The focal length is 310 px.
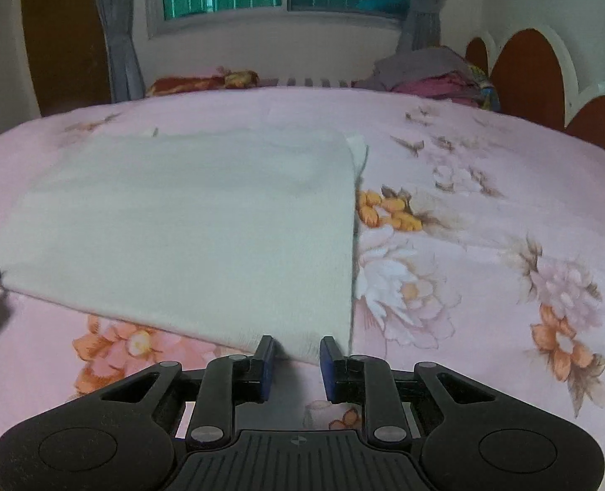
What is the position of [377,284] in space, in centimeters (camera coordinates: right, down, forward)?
(4.6, 2.3, 18.4)

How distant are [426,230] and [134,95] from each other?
2.085 meters

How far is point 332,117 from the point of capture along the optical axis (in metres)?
0.406

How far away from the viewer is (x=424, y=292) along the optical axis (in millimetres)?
180

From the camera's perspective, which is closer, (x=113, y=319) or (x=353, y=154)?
(x=113, y=319)

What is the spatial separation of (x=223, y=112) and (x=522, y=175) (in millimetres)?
421

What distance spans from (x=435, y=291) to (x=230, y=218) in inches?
5.90

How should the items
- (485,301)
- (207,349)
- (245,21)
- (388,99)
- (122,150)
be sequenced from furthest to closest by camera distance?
(245,21) > (388,99) > (122,150) > (485,301) > (207,349)

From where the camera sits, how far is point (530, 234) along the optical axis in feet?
0.757

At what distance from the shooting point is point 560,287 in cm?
18.3

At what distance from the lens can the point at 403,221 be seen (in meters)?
0.241

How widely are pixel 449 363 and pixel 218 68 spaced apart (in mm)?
2024

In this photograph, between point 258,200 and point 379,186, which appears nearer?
point 258,200

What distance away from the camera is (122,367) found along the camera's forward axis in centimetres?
13.9

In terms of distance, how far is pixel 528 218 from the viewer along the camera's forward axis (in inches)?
9.83

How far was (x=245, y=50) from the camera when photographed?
1.610 m

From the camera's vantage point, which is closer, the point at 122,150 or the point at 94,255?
the point at 94,255

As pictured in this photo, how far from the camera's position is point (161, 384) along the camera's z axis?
7.1 cm

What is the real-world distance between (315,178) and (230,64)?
1824mm

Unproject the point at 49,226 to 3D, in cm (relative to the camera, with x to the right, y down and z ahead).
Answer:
(-23.7, -2.4, 22.2)

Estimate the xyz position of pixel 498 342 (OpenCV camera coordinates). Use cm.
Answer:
(11.6, 5.5, 15.1)

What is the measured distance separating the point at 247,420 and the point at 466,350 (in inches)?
4.78

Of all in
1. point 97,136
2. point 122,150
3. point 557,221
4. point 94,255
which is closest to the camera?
point 94,255
